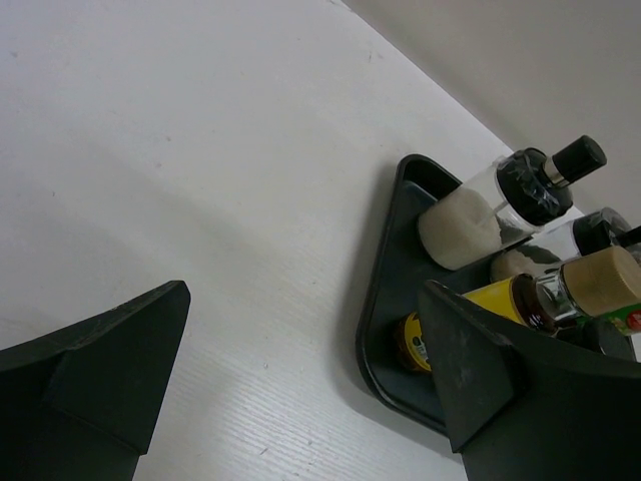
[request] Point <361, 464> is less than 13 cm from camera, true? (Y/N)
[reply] N.
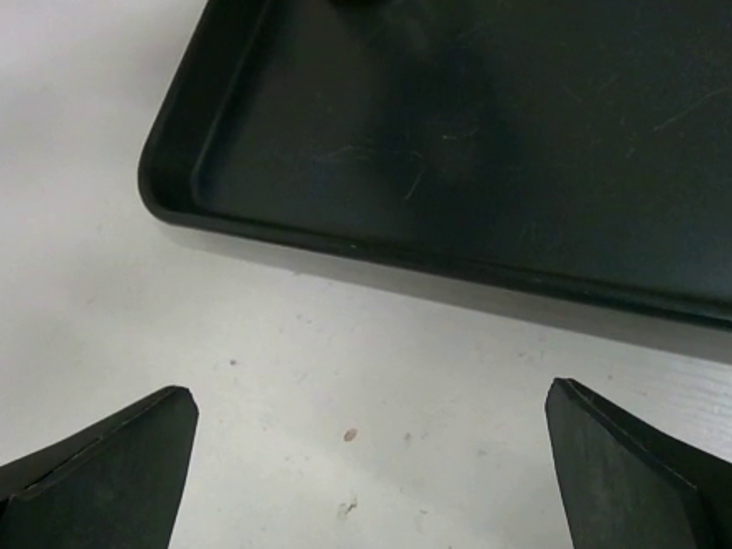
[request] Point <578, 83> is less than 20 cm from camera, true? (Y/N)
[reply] N.
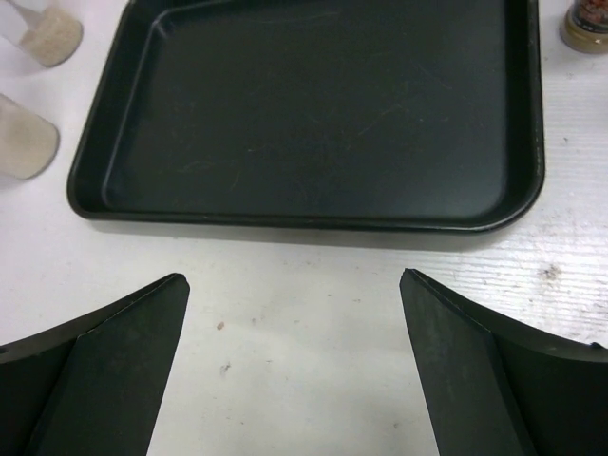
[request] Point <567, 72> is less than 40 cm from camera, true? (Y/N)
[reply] Y.
